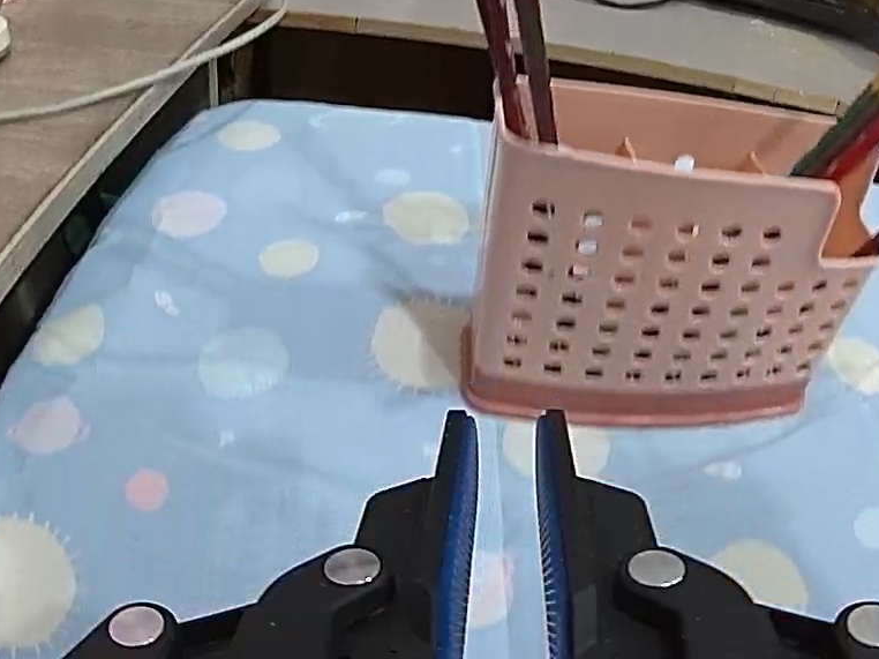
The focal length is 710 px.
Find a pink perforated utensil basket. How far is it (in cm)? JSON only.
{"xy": [648, 290], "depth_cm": 28.9}
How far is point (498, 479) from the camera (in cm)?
30.6
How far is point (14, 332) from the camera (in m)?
0.329
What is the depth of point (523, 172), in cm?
25.8
